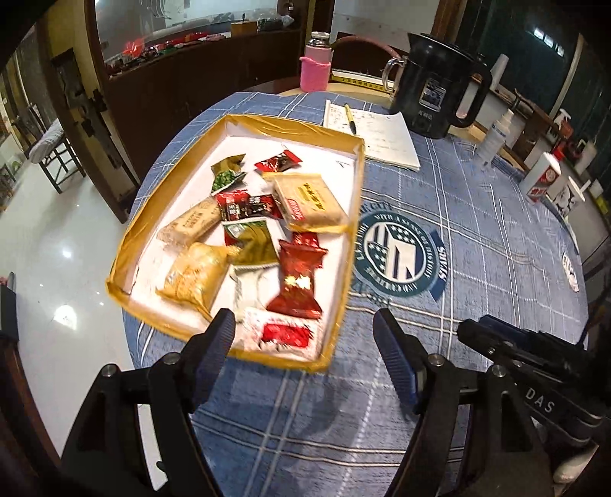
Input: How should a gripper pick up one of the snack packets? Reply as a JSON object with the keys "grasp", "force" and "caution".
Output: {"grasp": "pinch the packet across its middle or by a sealed edge", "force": "gentle", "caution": "avoid squeezing hard, as the wrapper could burst or the contents could be crushed"}
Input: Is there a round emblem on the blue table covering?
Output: Yes, there is a round emblem on the blue table covering.
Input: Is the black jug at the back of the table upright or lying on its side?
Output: The black jug is standing upright.
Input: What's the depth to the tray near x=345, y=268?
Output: Looking through the camera, the tray near x=345, y=268 is about 21.8cm away.
